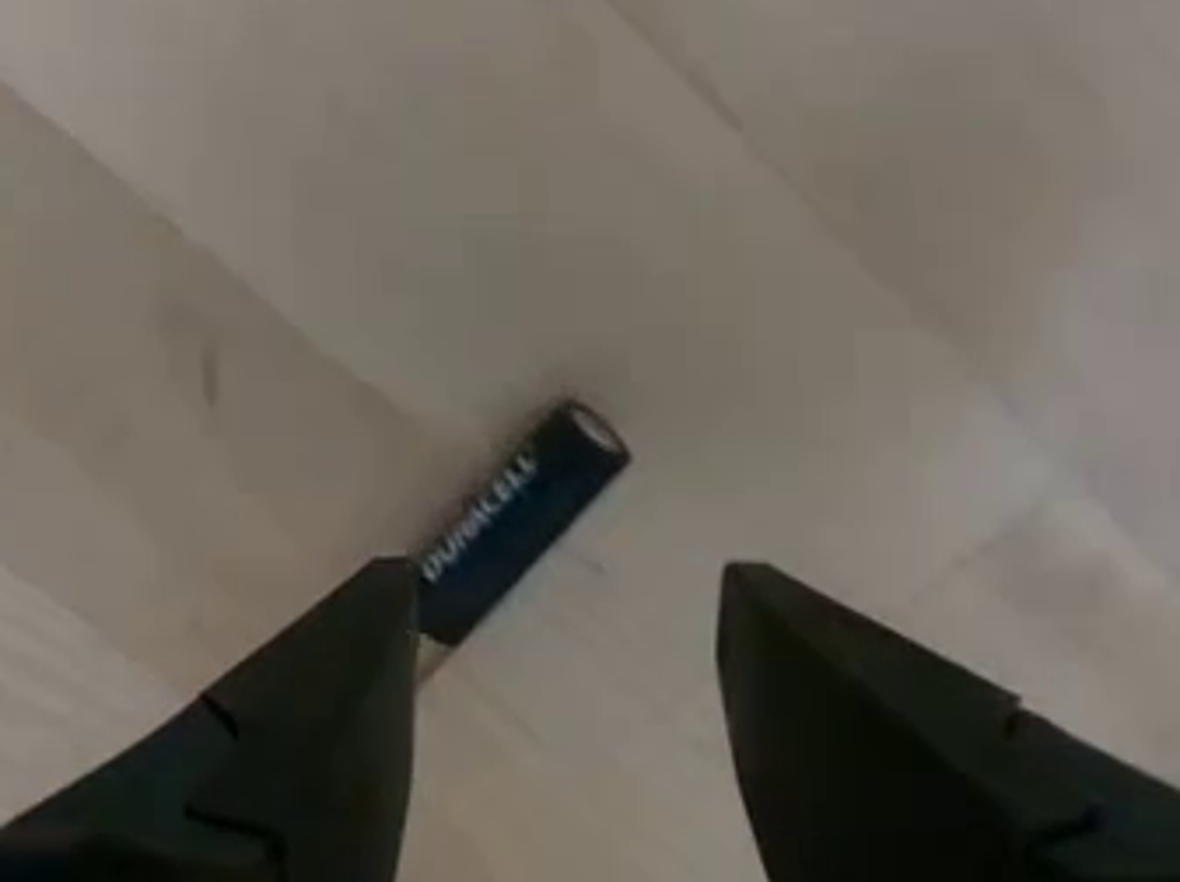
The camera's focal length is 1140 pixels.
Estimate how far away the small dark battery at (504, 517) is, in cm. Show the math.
True span: about 1.1 cm
Endpoints: (476, 491), (545, 555)
Span in the image = sqrt((545 - 476)^2 + (555 - 491)^2) = 94 px
Distance from the camera = focal length * true span / span in the image = 1140 * 1.1 / 94 = 13.3 cm
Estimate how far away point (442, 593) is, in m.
0.132
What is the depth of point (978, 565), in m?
0.134
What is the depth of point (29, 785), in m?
0.153
